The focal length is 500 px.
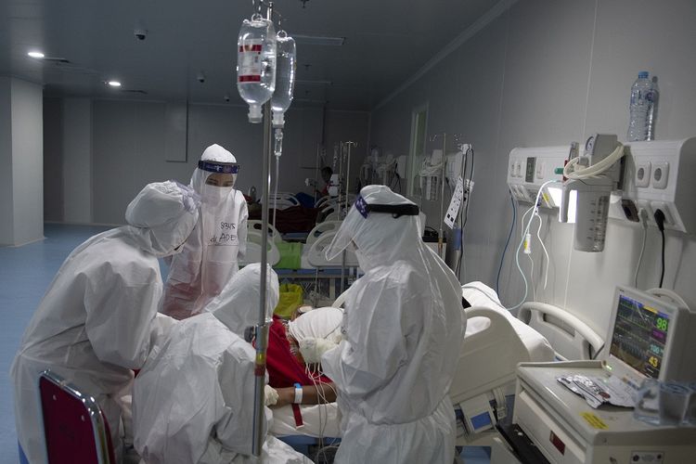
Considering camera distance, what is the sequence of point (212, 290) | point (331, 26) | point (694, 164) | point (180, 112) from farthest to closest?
point (180, 112)
point (331, 26)
point (212, 290)
point (694, 164)

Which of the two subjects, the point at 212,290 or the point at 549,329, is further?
the point at 212,290

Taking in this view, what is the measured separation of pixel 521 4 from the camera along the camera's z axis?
306 cm

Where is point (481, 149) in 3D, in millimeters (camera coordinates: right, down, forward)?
(966, -596, 3645)

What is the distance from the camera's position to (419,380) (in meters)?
1.84

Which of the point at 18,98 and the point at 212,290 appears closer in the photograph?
the point at 212,290

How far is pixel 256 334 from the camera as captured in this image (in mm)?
1236

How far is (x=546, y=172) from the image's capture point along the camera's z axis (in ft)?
8.02

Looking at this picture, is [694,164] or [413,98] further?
[413,98]

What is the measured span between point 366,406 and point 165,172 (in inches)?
371

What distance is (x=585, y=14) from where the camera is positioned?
2.34 m

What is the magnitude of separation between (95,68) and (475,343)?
643cm

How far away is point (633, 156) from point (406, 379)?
113 cm

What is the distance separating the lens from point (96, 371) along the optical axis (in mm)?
2020

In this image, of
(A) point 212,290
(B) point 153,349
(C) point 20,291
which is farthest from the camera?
(C) point 20,291

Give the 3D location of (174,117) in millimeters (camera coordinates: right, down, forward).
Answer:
(-3478, -2303, 10094)

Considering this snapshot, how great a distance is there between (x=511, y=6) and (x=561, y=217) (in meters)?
1.80

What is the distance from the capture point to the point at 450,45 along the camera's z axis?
14.7 feet

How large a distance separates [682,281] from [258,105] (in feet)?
4.81

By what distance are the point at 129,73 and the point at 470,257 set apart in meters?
5.54

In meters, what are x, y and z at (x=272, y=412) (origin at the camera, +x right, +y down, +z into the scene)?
(-0.32, 0.77, 2.15)

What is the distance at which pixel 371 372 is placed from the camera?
69.9 inches

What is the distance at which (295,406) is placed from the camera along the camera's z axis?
7.28 ft
